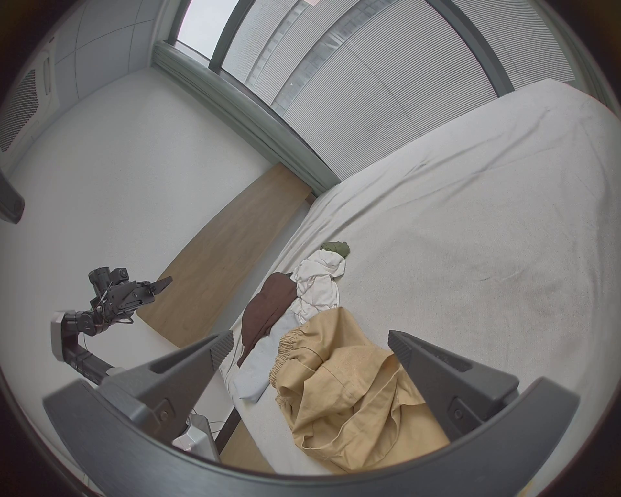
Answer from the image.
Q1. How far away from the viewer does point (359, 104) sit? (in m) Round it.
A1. About 0.87 meters.

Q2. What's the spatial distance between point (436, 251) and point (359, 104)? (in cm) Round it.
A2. About 113 centimeters.

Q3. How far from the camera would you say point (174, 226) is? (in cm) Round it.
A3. About 84 centimeters.

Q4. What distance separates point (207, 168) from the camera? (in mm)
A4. About 1040 millimeters.

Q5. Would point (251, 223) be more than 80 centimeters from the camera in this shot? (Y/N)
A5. Y.

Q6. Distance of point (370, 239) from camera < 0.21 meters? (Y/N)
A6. N.

